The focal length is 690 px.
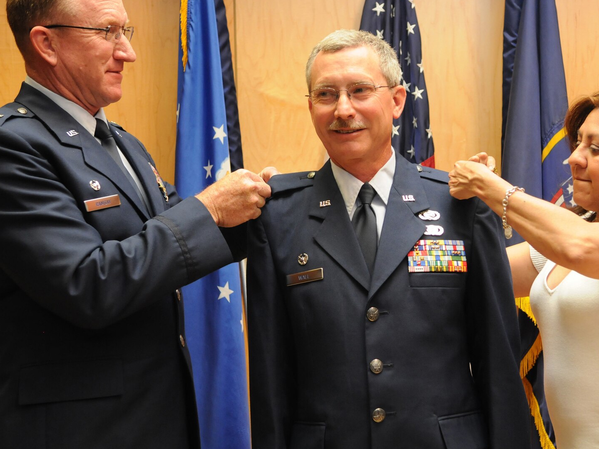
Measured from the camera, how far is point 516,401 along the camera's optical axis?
171 cm

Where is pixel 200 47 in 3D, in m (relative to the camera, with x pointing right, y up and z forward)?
(-0.47, 0.85, 3.30)

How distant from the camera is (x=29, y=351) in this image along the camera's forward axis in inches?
70.0

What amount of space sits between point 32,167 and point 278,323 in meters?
0.74

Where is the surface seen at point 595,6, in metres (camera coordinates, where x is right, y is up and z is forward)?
(1.45, 1.07, 3.27)

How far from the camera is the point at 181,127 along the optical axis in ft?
10.7

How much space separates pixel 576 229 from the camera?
1696mm

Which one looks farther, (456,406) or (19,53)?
(19,53)

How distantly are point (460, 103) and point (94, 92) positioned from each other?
197cm

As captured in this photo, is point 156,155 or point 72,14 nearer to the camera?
point 72,14

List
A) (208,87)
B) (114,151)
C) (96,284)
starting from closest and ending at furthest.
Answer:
(96,284)
(114,151)
(208,87)

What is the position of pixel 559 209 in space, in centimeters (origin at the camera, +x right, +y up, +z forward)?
(68, 4, 177)

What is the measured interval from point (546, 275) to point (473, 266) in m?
0.40

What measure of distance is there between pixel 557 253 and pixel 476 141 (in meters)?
1.77

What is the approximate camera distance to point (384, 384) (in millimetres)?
1687

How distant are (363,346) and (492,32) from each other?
2.20m

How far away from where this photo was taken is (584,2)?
10.8ft

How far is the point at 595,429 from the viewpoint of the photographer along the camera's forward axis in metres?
1.76

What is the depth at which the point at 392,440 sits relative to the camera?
65.7 inches

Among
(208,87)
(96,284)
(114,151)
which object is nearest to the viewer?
(96,284)

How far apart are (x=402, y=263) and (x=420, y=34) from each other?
1.92 meters

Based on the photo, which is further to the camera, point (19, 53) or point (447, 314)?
point (19, 53)

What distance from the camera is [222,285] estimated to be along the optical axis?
3159mm
